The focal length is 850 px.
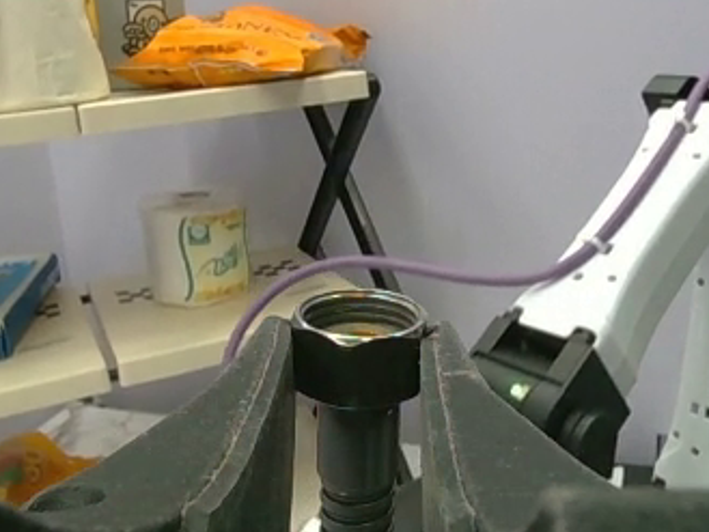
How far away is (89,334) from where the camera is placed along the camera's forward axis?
743mm

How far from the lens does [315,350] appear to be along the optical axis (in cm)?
13.8

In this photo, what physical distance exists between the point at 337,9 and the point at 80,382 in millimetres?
466

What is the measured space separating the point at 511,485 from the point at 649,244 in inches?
15.42

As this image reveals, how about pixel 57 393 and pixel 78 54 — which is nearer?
pixel 78 54

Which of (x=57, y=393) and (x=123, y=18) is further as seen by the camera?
(x=123, y=18)

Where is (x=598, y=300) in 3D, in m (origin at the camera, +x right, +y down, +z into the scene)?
(0.126, 0.018, 0.431)

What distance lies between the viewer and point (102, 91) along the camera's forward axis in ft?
2.108

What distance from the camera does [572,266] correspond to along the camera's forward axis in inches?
17.87

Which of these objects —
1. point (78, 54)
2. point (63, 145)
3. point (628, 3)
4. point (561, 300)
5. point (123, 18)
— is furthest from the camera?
point (63, 145)

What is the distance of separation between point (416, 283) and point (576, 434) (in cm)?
57.1

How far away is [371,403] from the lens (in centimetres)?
13.8

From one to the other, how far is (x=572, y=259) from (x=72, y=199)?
2.601 ft

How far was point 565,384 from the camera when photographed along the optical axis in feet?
1.319

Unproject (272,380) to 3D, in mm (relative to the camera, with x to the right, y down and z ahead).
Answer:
(-11, 15, 116)

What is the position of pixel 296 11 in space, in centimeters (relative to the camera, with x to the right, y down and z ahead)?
(-6.2, -27.5, 90.6)

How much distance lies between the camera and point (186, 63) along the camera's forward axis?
26.38 inches

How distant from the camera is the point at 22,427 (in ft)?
3.437

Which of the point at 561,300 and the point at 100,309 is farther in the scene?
the point at 100,309

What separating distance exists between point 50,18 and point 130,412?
61.7 cm

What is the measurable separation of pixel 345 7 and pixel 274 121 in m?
0.152

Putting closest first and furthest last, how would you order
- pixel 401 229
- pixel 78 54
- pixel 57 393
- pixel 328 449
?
pixel 328 449, pixel 78 54, pixel 57 393, pixel 401 229

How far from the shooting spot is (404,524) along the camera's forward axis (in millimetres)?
394
